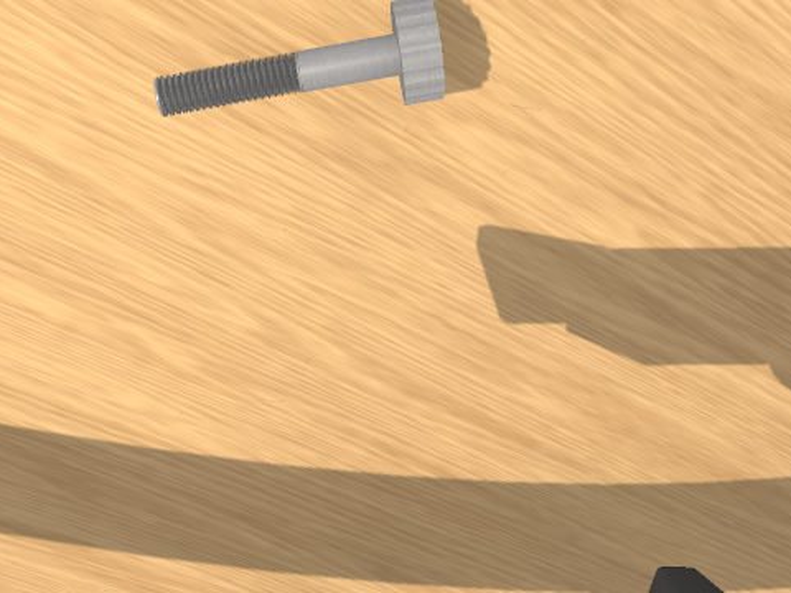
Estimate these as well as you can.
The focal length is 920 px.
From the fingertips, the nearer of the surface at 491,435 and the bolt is the bolt.
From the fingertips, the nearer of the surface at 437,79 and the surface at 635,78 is the surface at 437,79.
